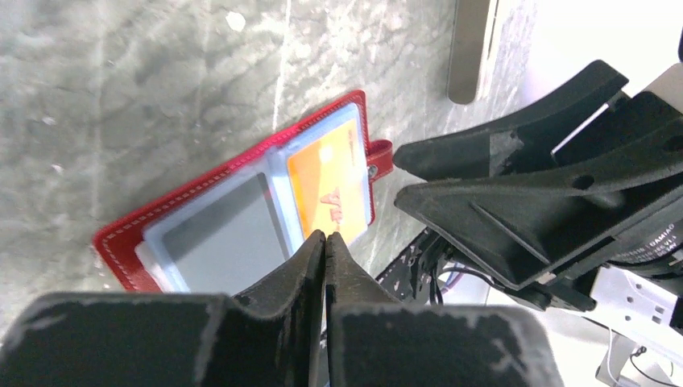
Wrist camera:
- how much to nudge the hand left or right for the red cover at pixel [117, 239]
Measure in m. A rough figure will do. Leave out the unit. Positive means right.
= -0.08
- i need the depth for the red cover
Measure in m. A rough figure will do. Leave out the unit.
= 0.13
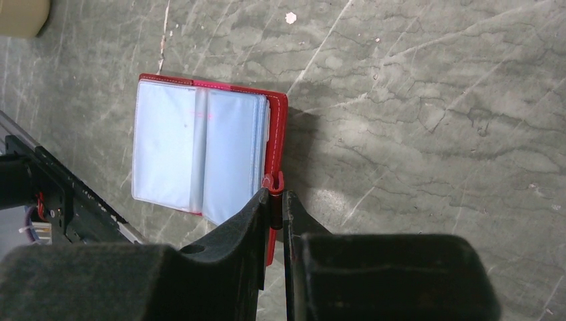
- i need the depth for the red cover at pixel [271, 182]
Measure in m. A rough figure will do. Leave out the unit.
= 0.17
